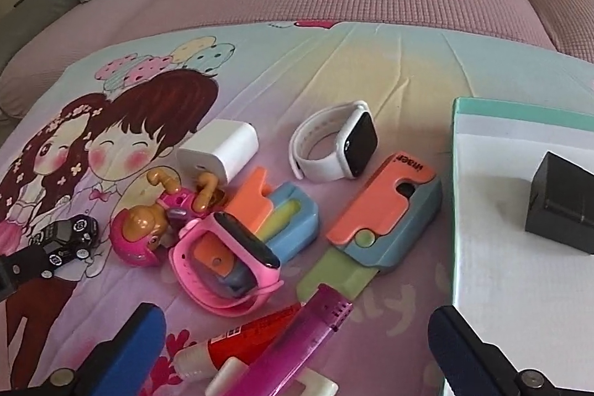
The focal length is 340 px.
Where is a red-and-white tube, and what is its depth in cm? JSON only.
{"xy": [244, 342], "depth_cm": 15.1}
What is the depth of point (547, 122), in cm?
17.7
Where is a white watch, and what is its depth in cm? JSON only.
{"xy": [338, 141], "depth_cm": 19.3}
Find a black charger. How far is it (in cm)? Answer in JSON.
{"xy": [570, 204], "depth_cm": 13.5}
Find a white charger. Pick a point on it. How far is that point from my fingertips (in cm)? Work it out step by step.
Where the fingertips would meet: pixel (296, 303), depth ~ 12.9 cm
White charger: pixel (219, 146), depth ~ 21.3 cm
Ahead = object depth - fingertip depth = 21.3 - 12.9 = 8.4 cm
Right of the fingertips ~ -4.9 cm
Down from the fingertips ~ -7.7 cm
Total distance = sqrt(ahead**2 + right**2 + down**2) = sqrt(8.4**2 + (-4.9)**2 + (-7.7)**2) = 12.4 cm
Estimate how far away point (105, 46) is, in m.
0.559
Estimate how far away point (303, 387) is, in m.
0.132
